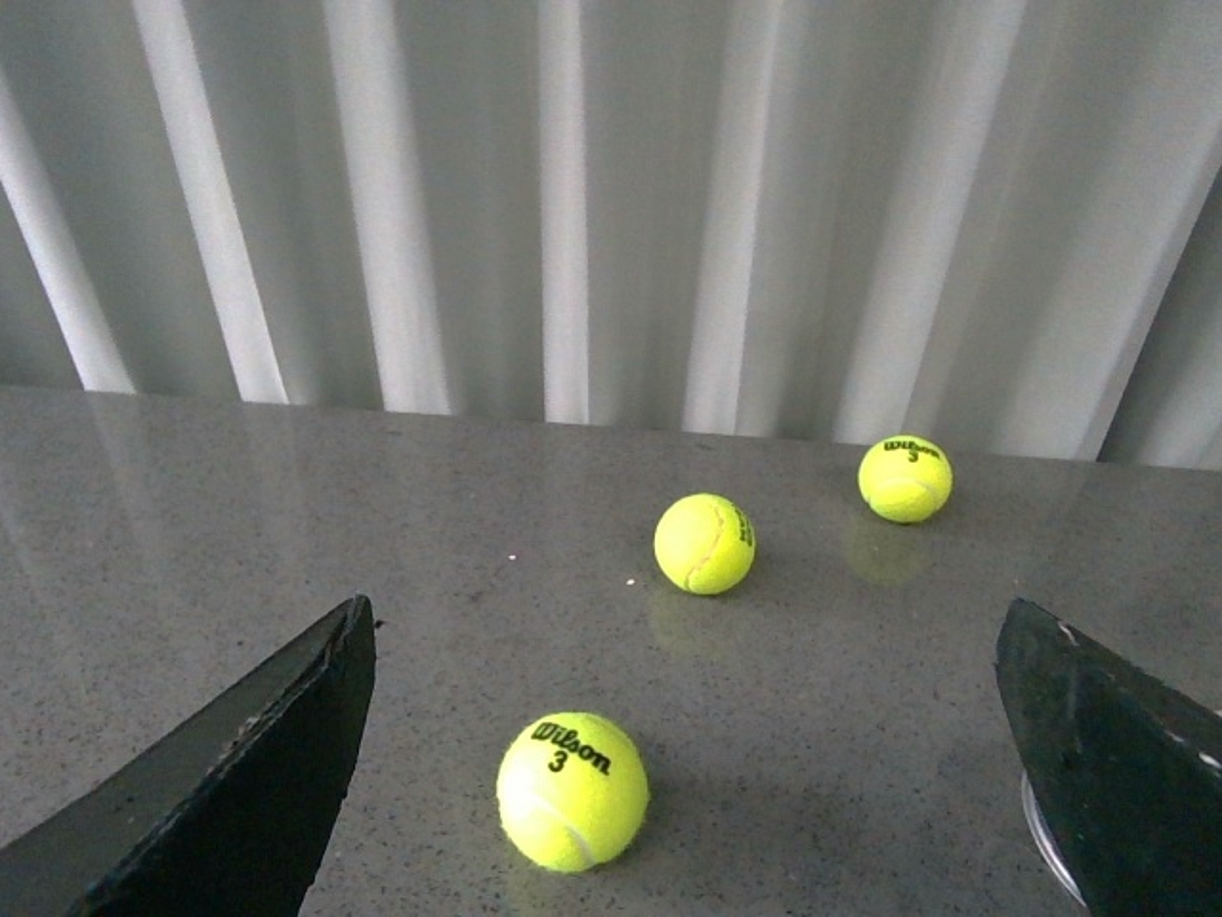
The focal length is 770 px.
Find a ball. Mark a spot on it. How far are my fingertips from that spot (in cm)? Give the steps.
Where the fingertips would meet: pixel (677, 630), depth ≈ 10.2 cm
Ball: pixel (569, 782), depth ≈ 32.5 cm
Ahead = object depth - fingertip depth = 32.5 - 10.2 = 22.3 cm
Right of the fingertips ≈ -2.6 cm
Down from the fingertips ≈ 11.2 cm
Straight-line distance = √(ahead² + right² + down²) = √(22.3² + (-2.6)² + 11.2²) = 25.1 cm
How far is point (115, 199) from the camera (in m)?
0.66
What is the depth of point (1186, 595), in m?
0.55
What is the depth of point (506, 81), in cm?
57.6
